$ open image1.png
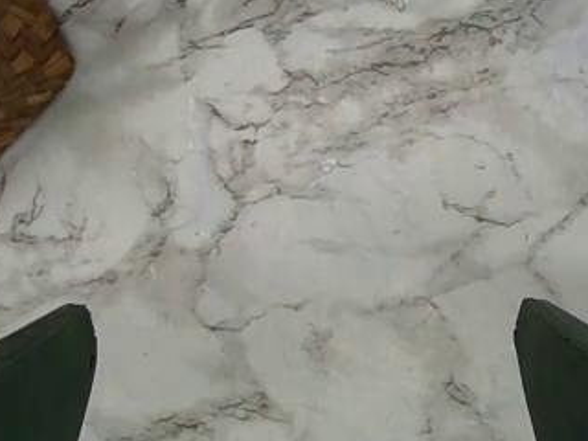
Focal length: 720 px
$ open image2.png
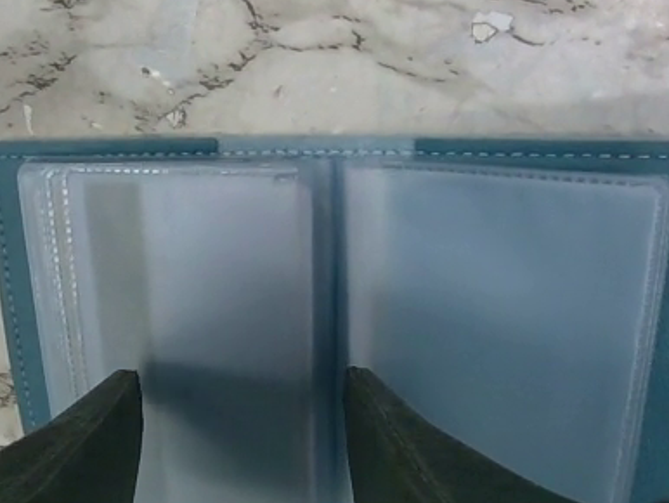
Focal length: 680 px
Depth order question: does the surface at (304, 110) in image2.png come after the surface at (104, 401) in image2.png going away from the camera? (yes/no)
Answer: yes
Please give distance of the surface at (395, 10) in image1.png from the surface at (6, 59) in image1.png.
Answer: ~16.7 centimetres
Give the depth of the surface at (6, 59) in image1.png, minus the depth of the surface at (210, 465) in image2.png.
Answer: 15.8 centimetres
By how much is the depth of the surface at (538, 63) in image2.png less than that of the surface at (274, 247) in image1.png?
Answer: 16.8 centimetres
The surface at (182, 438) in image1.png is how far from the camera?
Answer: ~34.2 centimetres
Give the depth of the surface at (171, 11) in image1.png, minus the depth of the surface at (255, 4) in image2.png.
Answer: 17.5 centimetres
